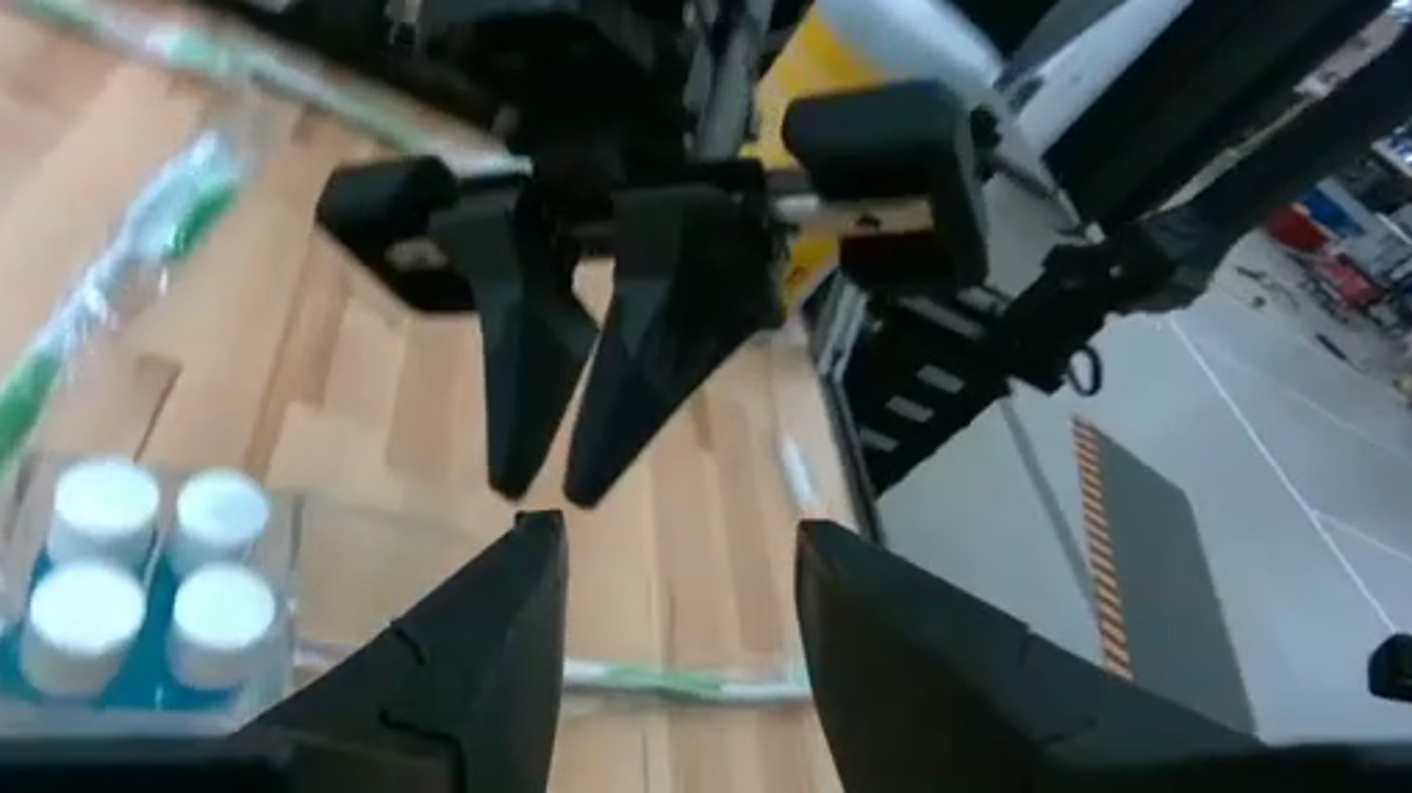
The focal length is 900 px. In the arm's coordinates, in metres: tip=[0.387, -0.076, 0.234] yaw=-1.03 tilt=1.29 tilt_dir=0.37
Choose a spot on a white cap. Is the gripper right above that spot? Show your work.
White cap: at (84, 608)
Spot straight below the gripper: below the picture
Error right in the picture ≈ -0.071 m
Error up in the picture ≈ 0.049 m
Picture right, in the arm's axes = (cos(yaw), sin(yaw)) = (cos(-1.03), sin(-1.03)) = (0.515, -0.857)
Picture up, in the arm's axes = (-sin(yaw), cos(yaw)) = (0.857, 0.515)
Move = error right × picture right + error up × picture up = -0.071 × (0.515, -0.857) + 0.049 × (0.857, 0.515) = (0.005, 0.086) m
New position = tip + move = (0.387, -0.076) + (0.005, 0.086) = (0.392, 0.010) m
Length of the move = √(0.005² + 0.086²) = 0.086 m
Lined up (within 0.02 m)? 0.086 ≥ 0.02, so no
